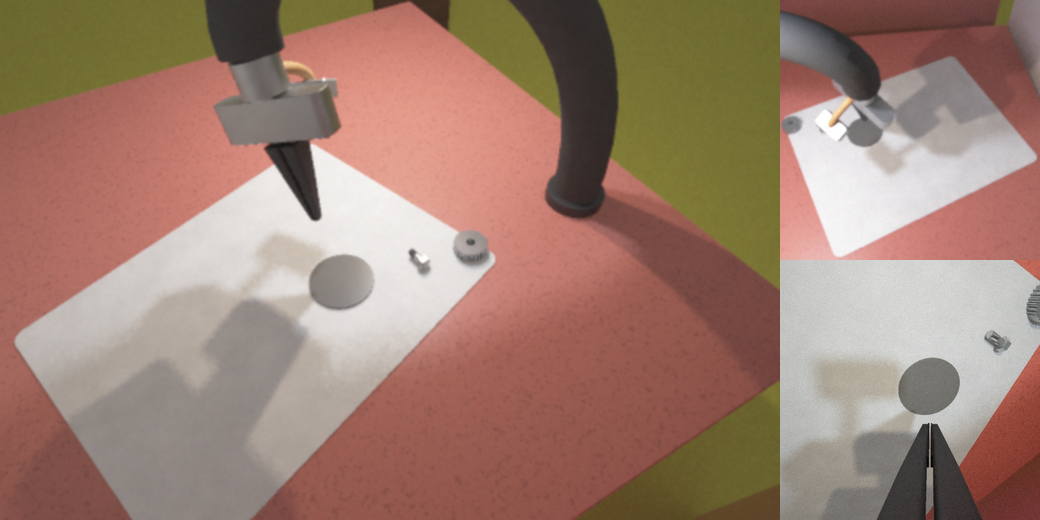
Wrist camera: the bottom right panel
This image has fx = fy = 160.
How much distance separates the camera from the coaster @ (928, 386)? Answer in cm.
About 23.7 cm
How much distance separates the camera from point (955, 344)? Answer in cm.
About 21.7 cm
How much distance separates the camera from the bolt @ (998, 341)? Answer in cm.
About 20.9 cm
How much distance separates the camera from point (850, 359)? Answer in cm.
About 20.5 cm
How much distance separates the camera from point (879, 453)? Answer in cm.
About 28.9 cm
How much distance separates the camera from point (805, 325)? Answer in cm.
About 18.1 cm
